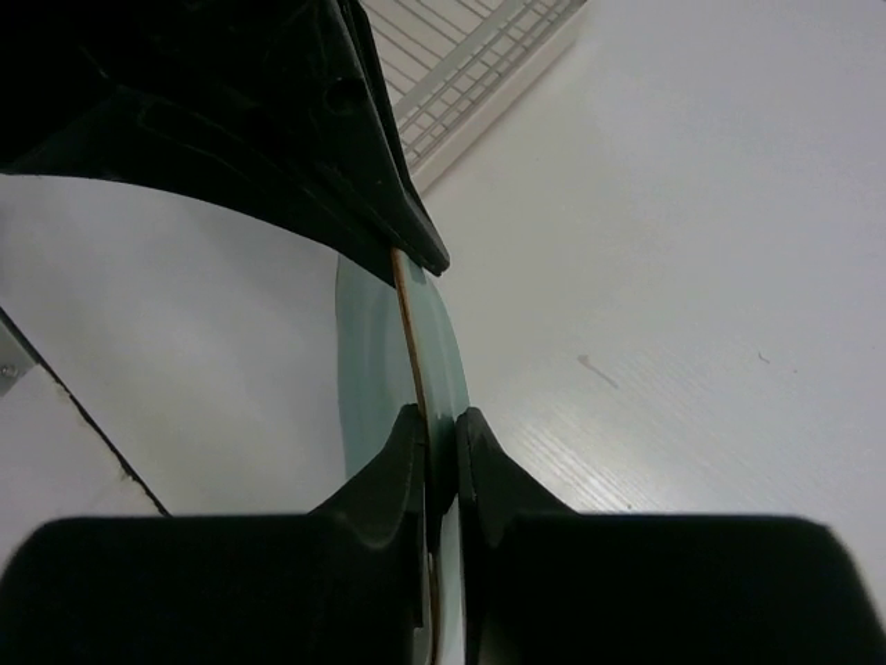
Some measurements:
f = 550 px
What distance is the dish rack @ (460, 58) from the robot's fingertips in cm? 25.6 cm
